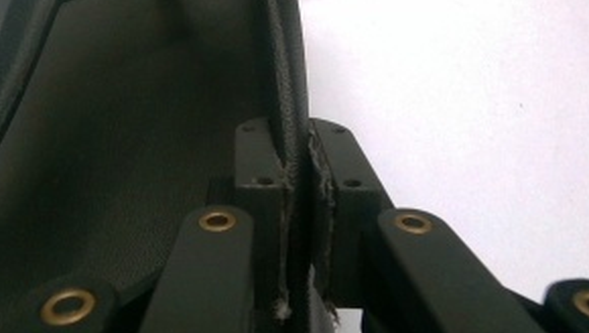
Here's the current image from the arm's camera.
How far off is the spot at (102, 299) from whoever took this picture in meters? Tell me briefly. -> It's about 0.059 m away.
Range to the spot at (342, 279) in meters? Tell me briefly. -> Estimated at 0.086 m.
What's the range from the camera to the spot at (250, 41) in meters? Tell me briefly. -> 0.172 m from the camera.
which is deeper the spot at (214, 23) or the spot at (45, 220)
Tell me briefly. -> The spot at (214, 23) is further.
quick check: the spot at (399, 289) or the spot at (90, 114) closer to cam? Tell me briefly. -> Looks like the spot at (399, 289).
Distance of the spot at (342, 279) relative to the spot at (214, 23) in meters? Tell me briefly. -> Just about 0.126 m.
